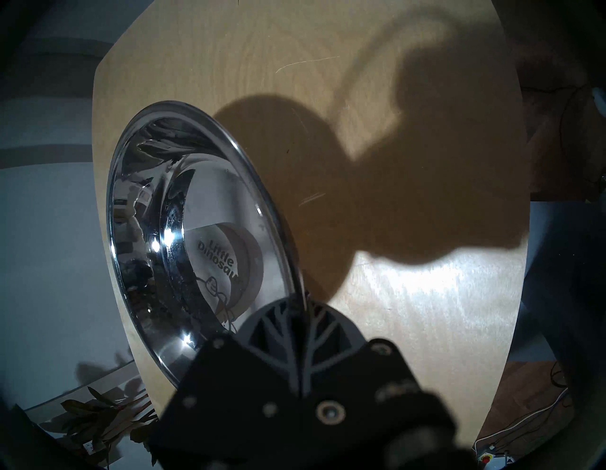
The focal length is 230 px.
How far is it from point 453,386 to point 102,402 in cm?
172.6

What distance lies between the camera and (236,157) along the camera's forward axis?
0.296 feet

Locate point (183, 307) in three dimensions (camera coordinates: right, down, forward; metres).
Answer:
(-0.111, 0.069, 0.211)

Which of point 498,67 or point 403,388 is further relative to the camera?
point 498,67

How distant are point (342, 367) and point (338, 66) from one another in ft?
0.577

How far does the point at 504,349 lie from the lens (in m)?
0.125

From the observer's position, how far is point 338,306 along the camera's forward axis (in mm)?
180

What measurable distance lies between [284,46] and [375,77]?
8.0 centimetres

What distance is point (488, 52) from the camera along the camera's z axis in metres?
0.101

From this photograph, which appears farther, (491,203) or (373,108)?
(373,108)

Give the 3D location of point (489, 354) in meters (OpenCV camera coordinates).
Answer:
(0.127, 0.080, 0.130)

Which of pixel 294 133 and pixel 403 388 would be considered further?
pixel 294 133

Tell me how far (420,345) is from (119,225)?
0.878 ft

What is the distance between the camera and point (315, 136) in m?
0.164

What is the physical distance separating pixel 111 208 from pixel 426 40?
0.270m

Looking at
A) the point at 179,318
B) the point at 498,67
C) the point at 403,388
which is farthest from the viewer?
the point at 179,318

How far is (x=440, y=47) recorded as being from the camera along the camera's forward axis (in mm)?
114

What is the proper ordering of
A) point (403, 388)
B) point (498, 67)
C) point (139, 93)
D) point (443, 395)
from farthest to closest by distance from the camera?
point (139, 93) > point (443, 395) > point (498, 67) > point (403, 388)

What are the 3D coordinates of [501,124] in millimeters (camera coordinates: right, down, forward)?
(115, -63, 108)

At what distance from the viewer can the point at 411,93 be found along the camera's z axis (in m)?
0.129

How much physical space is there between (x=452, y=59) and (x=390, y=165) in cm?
7.5

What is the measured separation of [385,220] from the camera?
0.498ft

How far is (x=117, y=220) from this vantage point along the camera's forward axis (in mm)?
190
